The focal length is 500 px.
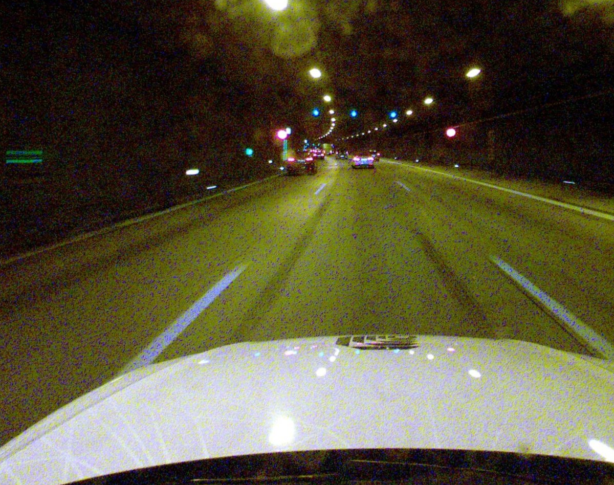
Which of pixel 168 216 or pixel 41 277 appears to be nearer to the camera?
pixel 41 277

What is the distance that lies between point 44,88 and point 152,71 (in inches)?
218

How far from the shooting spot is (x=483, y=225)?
9709mm

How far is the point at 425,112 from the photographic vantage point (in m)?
42.1

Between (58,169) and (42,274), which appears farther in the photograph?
(58,169)

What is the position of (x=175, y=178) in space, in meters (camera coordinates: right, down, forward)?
(-4.80, -2.42, 19.18)

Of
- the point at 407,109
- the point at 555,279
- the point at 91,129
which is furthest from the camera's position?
the point at 407,109

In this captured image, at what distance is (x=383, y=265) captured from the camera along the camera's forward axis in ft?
21.6

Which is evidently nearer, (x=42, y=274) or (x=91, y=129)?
(x=42, y=274)

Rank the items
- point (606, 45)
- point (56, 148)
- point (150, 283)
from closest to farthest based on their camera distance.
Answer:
point (150, 283)
point (56, 148)
point (606, 45)

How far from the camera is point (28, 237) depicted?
31.3 feet

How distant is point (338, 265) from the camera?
6.66m

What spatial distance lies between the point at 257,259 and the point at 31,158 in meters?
6.30

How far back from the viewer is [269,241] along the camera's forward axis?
8.67 meters

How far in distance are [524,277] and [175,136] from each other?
1546 centimetres

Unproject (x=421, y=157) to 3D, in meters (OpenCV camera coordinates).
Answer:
(14.75, -10.65, 61.61)

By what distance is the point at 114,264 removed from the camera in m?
7.35

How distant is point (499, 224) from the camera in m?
9.78

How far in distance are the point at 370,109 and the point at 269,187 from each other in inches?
915

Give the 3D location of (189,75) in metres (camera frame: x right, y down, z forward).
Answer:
(-4.60, -6.48, 19.43)

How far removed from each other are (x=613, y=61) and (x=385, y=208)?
11272 mm

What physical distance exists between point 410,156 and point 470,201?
5852cm

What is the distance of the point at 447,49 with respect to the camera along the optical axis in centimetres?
1588
